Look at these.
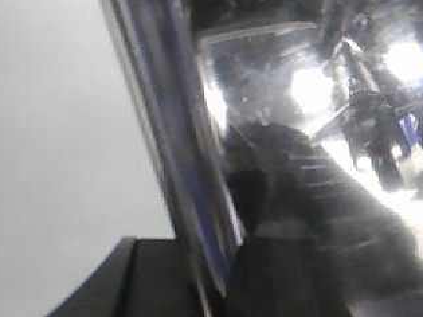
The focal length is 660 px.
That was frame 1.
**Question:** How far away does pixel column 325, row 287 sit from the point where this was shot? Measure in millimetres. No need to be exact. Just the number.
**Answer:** 102

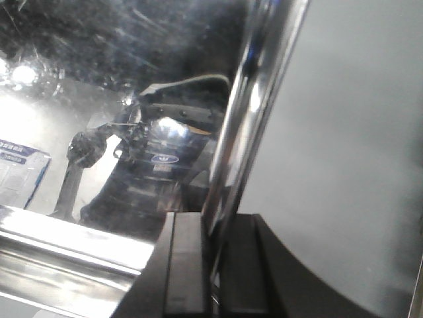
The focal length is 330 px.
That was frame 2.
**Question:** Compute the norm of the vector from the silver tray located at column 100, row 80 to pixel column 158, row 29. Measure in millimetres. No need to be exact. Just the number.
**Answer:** 41

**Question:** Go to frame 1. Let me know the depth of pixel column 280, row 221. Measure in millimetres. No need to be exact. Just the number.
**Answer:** 140

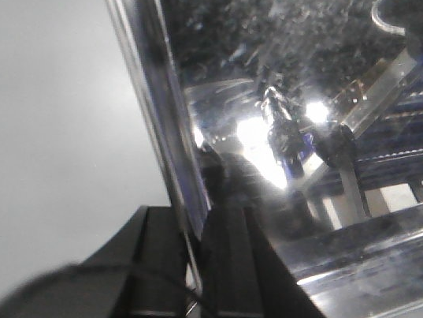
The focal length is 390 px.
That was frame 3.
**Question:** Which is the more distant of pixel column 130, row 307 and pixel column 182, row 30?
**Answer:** pixel column 182, row 30

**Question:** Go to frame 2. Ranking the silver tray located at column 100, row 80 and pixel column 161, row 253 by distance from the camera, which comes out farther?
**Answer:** silver tray located at column 100, row 80

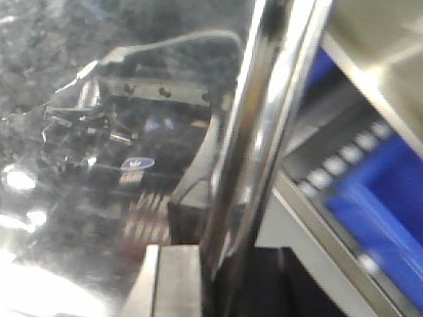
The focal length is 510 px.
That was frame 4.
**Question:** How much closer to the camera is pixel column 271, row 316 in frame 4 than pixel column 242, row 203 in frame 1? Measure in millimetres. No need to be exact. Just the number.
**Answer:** 43

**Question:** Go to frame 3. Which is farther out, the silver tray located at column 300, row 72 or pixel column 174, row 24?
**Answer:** silver tray located at column 300, row 72

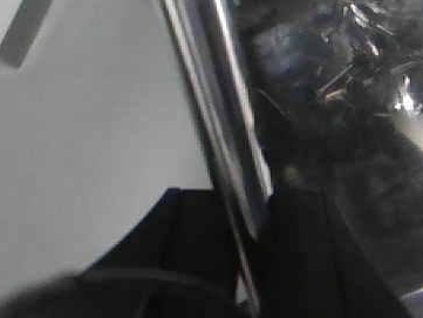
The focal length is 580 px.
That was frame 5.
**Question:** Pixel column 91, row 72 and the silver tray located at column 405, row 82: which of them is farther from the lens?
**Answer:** pixel column 91, row 72

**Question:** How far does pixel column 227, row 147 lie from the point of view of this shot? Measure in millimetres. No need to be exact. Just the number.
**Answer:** 114

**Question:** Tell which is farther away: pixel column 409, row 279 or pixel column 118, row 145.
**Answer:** pixel column 118, row 145

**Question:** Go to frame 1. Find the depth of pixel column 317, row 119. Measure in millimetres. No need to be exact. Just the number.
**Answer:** 139

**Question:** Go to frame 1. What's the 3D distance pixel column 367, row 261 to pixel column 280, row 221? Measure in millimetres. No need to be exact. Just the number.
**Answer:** 26

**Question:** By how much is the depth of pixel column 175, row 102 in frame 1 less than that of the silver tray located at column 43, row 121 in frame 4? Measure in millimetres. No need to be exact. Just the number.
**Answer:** 30

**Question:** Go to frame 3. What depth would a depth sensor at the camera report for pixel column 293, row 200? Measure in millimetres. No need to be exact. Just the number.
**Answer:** 196

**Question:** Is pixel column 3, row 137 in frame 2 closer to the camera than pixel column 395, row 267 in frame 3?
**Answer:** Yes.

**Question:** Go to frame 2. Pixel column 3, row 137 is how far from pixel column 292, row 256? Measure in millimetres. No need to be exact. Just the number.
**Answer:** 171

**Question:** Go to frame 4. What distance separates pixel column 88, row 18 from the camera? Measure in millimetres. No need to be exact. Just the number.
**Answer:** 137

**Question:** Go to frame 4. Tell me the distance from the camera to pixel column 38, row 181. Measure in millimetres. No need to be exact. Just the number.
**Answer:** 149

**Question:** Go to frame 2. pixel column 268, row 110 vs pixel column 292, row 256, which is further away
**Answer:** pixel column 268, row 110

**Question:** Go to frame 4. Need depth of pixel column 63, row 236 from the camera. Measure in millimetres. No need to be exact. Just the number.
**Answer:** 153

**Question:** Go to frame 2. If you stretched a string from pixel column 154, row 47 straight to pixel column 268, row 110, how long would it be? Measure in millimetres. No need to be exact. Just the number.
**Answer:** 77

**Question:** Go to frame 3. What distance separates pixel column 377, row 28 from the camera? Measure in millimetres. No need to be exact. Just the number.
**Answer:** 172

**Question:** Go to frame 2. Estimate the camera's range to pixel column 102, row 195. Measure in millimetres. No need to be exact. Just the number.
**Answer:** 183

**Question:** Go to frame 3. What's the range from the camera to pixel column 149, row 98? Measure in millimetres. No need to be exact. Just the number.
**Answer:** 143

